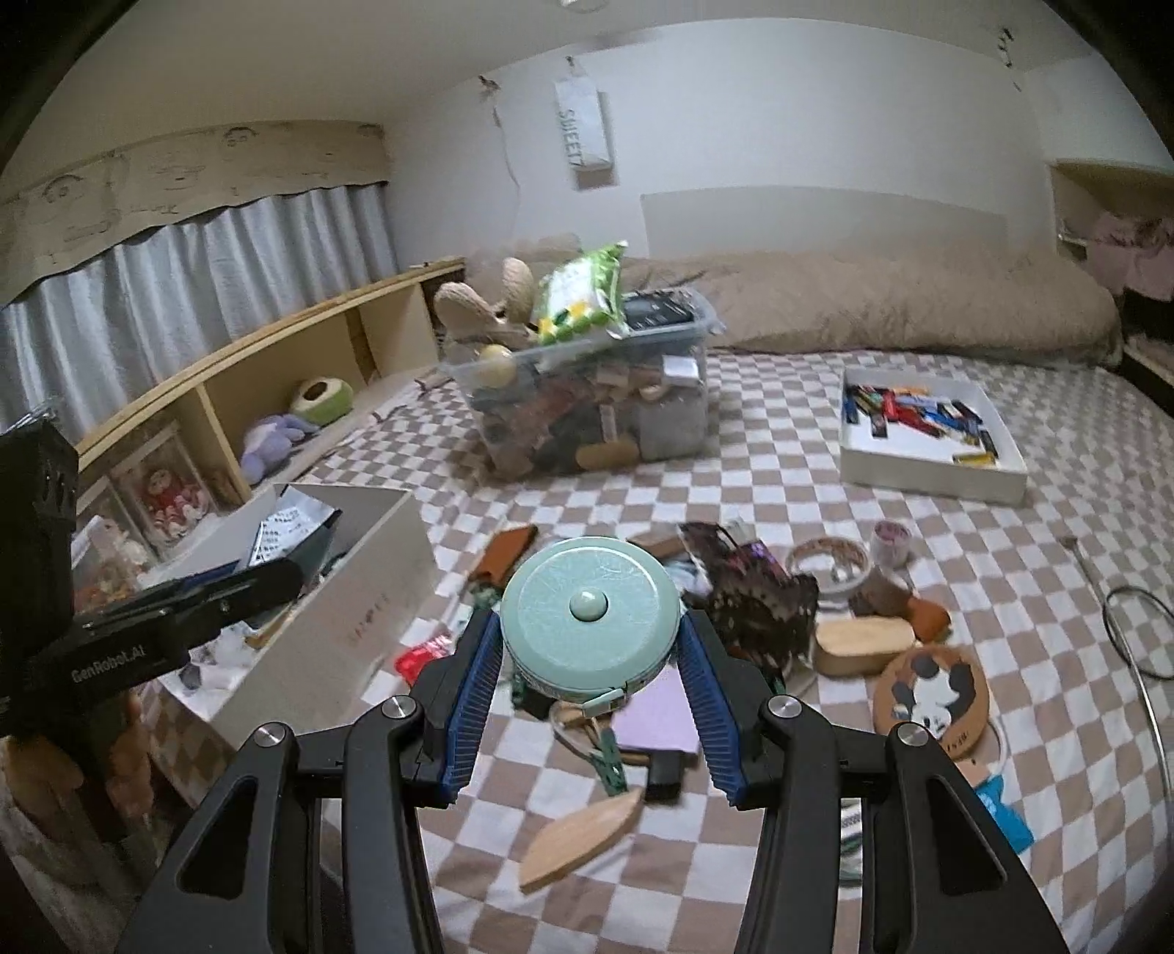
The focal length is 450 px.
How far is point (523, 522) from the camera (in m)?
0.52
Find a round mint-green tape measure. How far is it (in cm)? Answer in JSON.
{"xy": [588, 610], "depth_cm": 10.7}
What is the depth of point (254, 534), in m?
0.43
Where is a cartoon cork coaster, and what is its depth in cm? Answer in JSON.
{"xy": [935, 687], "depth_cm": 21.7}
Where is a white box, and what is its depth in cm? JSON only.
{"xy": [907, 461], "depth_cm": 41.1}
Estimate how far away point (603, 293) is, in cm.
47.8
